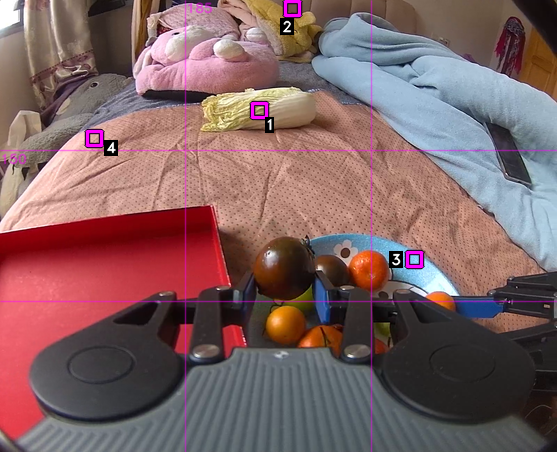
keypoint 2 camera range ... 136.6 cm
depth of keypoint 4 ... 37.9 cm
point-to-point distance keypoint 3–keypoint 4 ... 54.4 cm
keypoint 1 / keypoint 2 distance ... 155.5 cm
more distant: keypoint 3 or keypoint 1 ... keypoint 1
